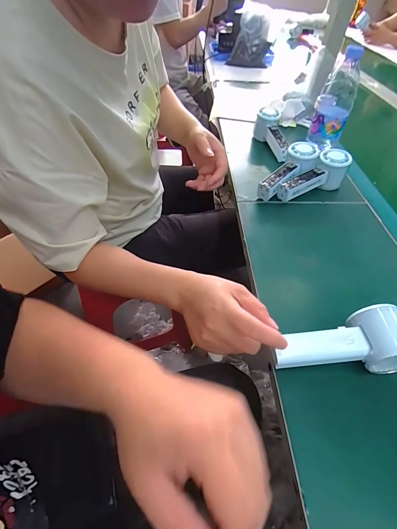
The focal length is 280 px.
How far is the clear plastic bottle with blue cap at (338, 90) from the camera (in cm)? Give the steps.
Edges: (360, 46), (318, 145)
Physical span ~ 23.7 cm
Span in pixels = sqrt((360 - 318)**2 + (145 - 46)**2) = 108 px
Distance = focal length * physical span / span in pixels = 280 * 23.7 / 108 = 61.4 cm
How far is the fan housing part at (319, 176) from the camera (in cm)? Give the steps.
Edges: (282, 202), (346, 150)
Physical span ~ 15.6 cm
Span in pixels = sqrt((346 - 282)**2 + (202 - 150)**2) = 82 px
Distance = focal length * physical span / span in pixels = 280 * 15.6 / 82 = 53.3 cm
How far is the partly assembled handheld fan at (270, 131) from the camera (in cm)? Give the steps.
Edges: (263, 107), (280, 163)
Physical span ~ 13.3 cm
Span in pixels = sqrt((280 - 263)**2 + (163 - 107)**2) = 59 px
Distance = focal length * physical span / span in pixels = 280 * 13.3 / 59 = 63.1 cm
